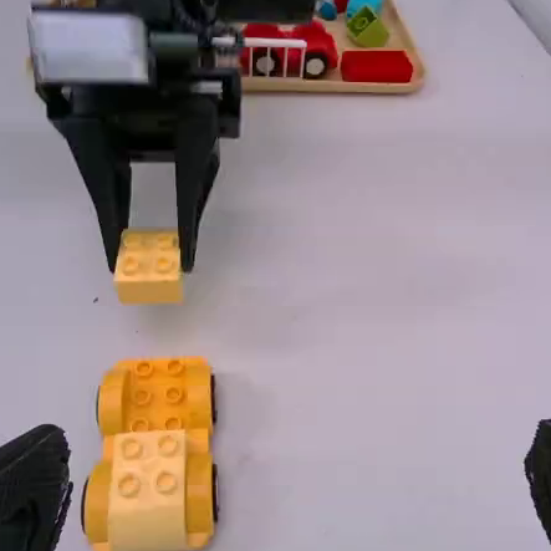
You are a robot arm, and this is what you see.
What would a ruler say the red block located at column 378, row 69 is, lengthwise in mm? Tell me briefly.
Answer: Maybe 70 mm.
Quick one: depth of the red block located at column 378, row 69 in mm? Answer in a sentence.
Answer: The red block located at column 378, row 69 sits about 465 mm away.
How much distance separates the camera from the green block located at column 368, row 27 in mm? Tell me briefly.
Answer: 509 mm or so.
Could you tell me how far apart the red block located at column 378, row 69 and the green block located at column 368, row 27 really are in mm? Answer in a sentence.
Answer: It's about 76 mm.
